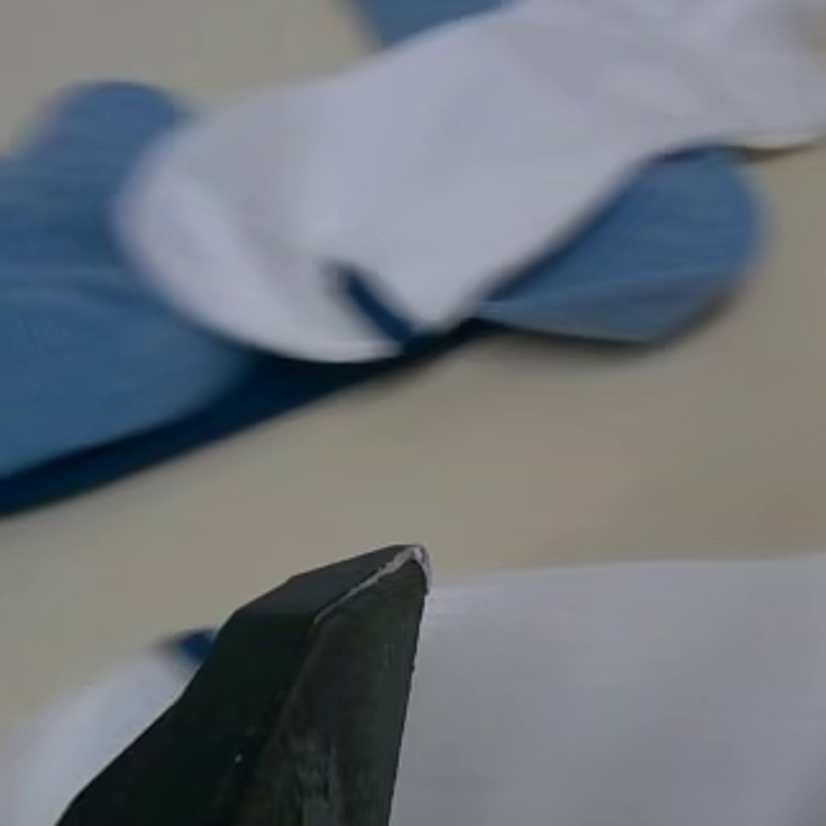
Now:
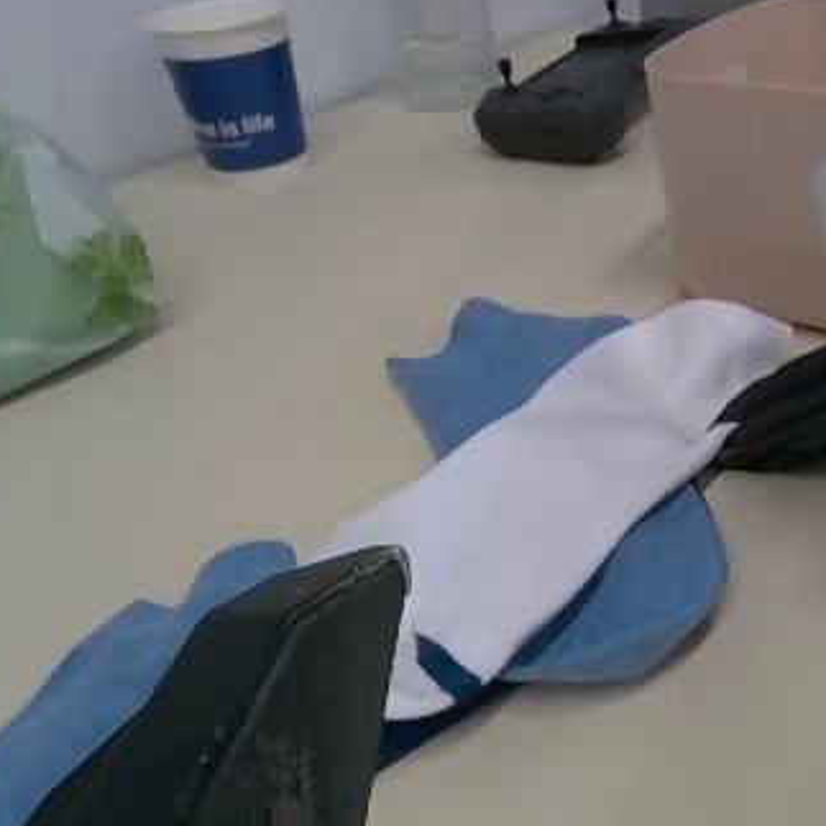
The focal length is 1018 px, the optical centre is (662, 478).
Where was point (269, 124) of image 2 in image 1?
out of view
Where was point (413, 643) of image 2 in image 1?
[352, 250]
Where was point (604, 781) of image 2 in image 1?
[599, 459]
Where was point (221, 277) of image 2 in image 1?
out of view
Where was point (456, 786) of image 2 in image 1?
[401, 439]
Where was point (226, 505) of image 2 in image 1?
[83, 57]
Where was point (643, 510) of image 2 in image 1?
[656, 152]
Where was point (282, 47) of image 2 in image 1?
out of view
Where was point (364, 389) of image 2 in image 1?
out of view
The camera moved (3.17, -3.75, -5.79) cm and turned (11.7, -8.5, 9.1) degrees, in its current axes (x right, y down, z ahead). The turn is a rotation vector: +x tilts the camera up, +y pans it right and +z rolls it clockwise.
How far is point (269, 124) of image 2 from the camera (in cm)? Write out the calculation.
Match in image 1: out of view, so can't triangulate
Depth ≈ 58.1 cm
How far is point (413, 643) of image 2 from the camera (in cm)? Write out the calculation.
Match in image 1: (352, 250)
Lens distortion: small
Corrected for the turn = (352, 250) rotated by (-11.7, 8.5, -9.1) degrees = (501, 502)
Parallax in y = 502 - 643 = -141 px
Pixels from centre = 502 - 478 = 24 px
Depth = (focal length · move down - pixels from centre · move ahead) / parallax = (1018 · (-3.75) - 24 · (-5.79)) / (-141) = (-3817.5 - (-138.96)) / (-141) = -3678.54 / (-141) = 26.1 cm
